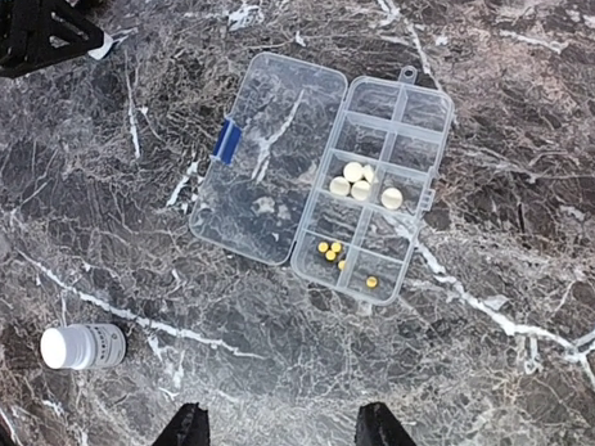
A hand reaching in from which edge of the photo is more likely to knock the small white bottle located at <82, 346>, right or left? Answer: left
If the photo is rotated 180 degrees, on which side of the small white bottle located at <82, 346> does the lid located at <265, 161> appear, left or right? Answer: left
